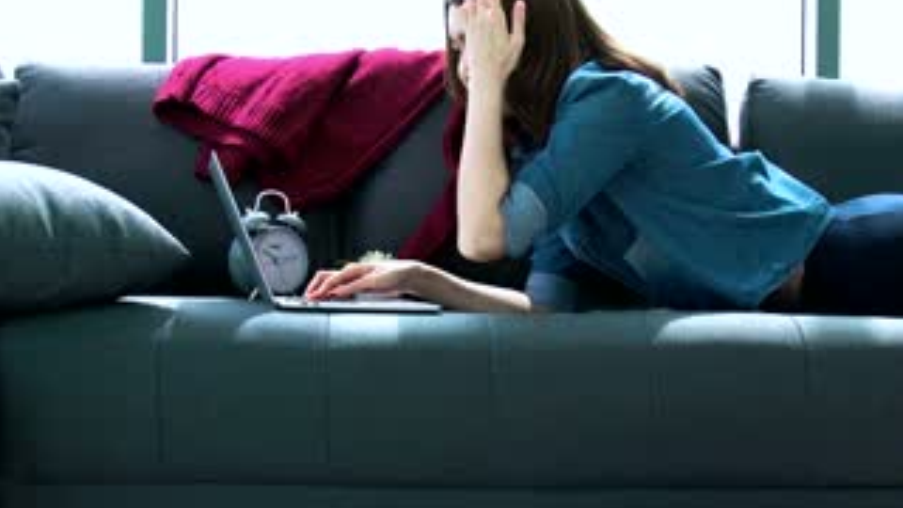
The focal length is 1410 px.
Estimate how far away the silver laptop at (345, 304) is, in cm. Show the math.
Endpoints: (208, 155), (436, 312)
Actual size ≈ 37.9 cm
Size in pixels = √((436 − 208)² + (312 − 155)²) = 277 px
Distance = focal length × actual size ÷ size in pixels = 1410 × 37.9 ÷ 277 = 192.9 cm
